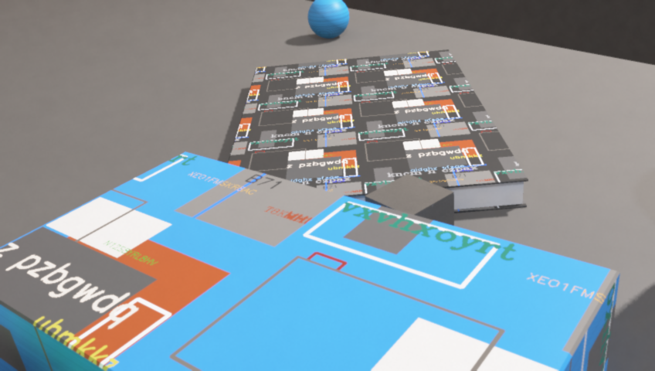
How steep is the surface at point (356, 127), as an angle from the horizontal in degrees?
0 deg

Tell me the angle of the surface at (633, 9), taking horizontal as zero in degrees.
90 deg

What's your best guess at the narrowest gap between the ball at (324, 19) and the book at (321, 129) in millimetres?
106 mm

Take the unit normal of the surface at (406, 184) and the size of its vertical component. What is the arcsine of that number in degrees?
90 deg

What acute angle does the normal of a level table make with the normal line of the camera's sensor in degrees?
62 deg

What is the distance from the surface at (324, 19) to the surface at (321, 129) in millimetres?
245 mm

